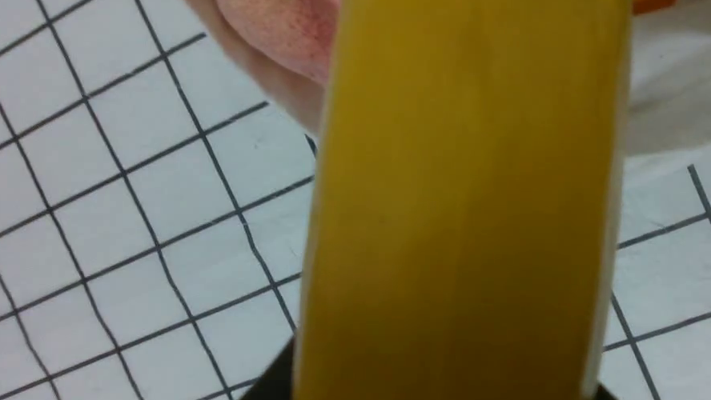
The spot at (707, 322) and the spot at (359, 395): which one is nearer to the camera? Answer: When the spot at (707, 322) and the spot at (359, 395) are compared by distance to the camera, the closer is the spot at (359, 395).
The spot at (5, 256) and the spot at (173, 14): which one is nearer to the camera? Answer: When the spot at (5, 256) and the spot at (173, 14) are compared by distance to the camera, the closer is the spot at (173, 14).
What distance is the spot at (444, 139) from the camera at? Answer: The distance from the camera to the spot at (444, 139) is 0.070 metres.
